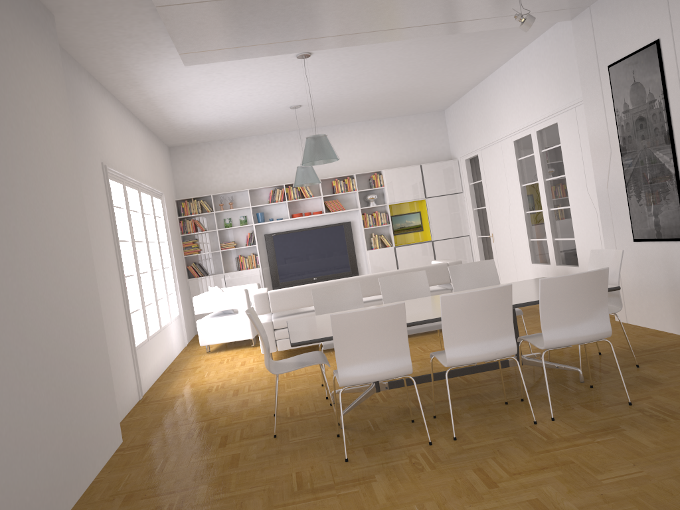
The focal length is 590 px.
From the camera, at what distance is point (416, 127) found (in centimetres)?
1157

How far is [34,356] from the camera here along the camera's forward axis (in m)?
3.40

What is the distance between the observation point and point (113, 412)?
4.69m

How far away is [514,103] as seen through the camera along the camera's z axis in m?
8.48

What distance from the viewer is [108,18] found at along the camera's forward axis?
16.3ft

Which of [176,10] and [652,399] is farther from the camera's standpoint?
[176,10]

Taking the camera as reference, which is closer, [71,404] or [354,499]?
[354,499]

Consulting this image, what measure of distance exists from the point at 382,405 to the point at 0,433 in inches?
108

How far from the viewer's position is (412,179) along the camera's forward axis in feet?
36.6

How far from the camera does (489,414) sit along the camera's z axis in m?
4.11

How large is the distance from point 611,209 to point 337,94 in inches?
173

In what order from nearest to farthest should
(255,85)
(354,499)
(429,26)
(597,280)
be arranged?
(354,499) < (597,280) < (429,26) < (255,85)

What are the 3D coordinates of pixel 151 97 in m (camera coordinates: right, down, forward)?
(-2.41, -1.86, 7.52)

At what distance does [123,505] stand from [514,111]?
721 cm

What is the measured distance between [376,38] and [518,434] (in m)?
4.10

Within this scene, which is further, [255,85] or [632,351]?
[255,85]

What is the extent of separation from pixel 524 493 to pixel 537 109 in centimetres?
603

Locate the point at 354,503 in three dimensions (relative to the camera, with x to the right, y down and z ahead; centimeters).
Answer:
(7, 136, 308)

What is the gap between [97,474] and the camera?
4121mm

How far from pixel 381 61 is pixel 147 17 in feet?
10.8

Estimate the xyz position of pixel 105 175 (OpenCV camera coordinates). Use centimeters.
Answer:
(-246, -70, 617)

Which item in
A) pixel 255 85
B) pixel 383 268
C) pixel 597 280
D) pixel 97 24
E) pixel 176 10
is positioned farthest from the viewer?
pixel 383 268

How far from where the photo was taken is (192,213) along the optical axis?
35.3 ft
